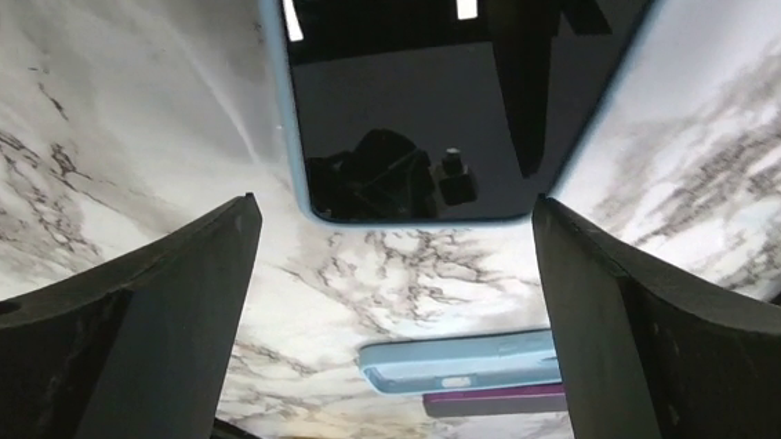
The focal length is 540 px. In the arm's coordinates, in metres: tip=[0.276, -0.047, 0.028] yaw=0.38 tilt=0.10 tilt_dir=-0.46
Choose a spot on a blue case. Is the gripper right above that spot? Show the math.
Blue case: pixel (483, 355)
Where the gripper would land: (393, 197)
Gap right in the image ≈ 0.042 m
Gap up in the image ≈ -0.180 m
Image right, in the arm's axes = (cos(yaw), sin(yaw)) = (cos(0.38), sin(0.38)) = (0.929, 0.371)
Image up, in the arm's axes = (-sin(yaw), cos(yaw)) = (-0.371, 0.929)
Move = gap right × image right + gap up × image up = 0.042 × (0.929, 0.371) + (-0.180) × (-0.371, 0.929) = (0.106, -0.152) m
New position = tip + move = (0.276, -0.047) + (0.106, -0.152) = (0.382, -0.199) m
Distance to move = √(0.106² + (-0.152)²) = 0.185 m
Lined up (within 0.02 m)? 0.185 ≥ 0.02, so no
